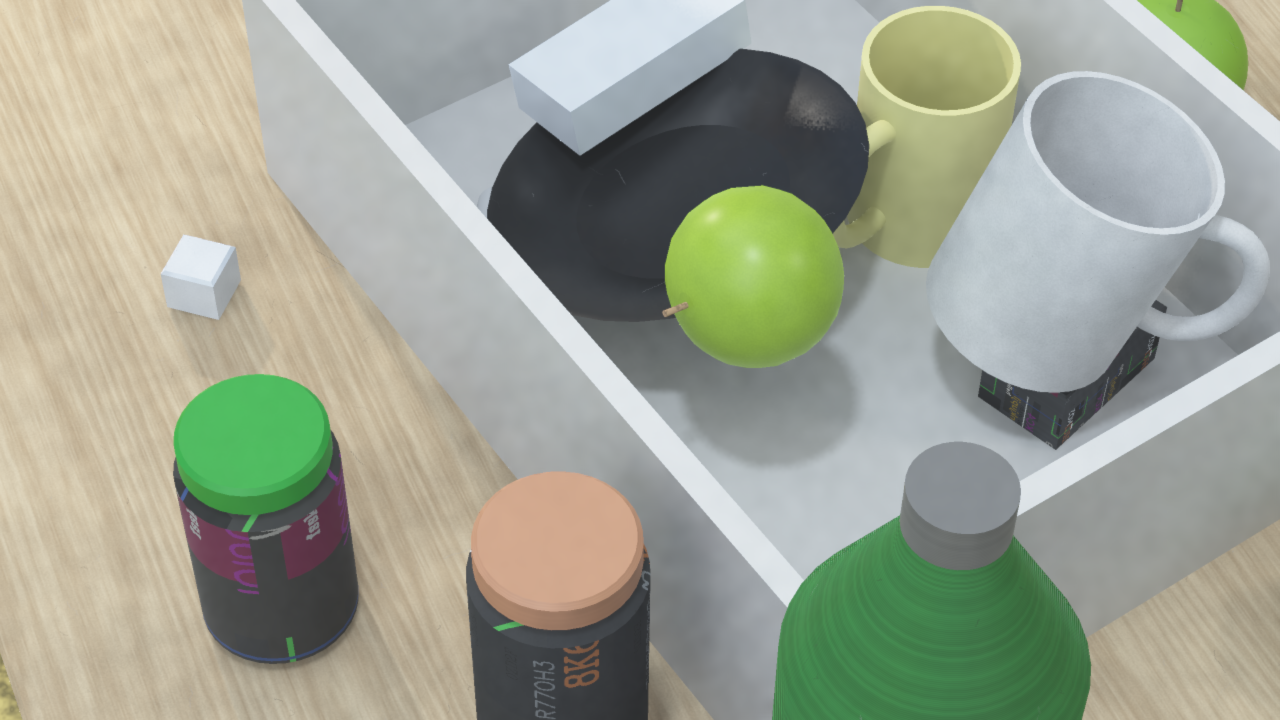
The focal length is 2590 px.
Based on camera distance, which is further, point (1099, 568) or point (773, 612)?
point (1099, 568)

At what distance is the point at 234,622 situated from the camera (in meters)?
0.98

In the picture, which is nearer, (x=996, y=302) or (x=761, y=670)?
(x=761, y=670)

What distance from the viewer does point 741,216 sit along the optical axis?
95.9cm

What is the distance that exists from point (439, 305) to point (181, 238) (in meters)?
0.14

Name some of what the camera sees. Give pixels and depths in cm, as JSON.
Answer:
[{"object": "jar", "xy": [559, 602], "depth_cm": 85.1}, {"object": "mug", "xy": [1072, 262], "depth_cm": 97.4}]

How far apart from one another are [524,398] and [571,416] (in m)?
0.04

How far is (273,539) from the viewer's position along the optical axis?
3.066ft

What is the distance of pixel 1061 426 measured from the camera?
1.05m

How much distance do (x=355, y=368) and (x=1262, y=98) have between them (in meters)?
0.44

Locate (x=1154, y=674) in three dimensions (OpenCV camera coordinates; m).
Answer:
(0.199, 0.122, 1.001)

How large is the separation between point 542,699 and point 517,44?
0.41 meters

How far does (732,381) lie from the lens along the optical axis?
1090mm

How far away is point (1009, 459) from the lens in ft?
3.49

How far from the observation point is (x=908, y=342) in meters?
1.10

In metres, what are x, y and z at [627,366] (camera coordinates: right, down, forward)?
(-0.005, 0.003, 1.095)

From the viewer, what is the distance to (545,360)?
970mm

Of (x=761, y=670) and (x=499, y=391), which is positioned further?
(x=499, y=391)
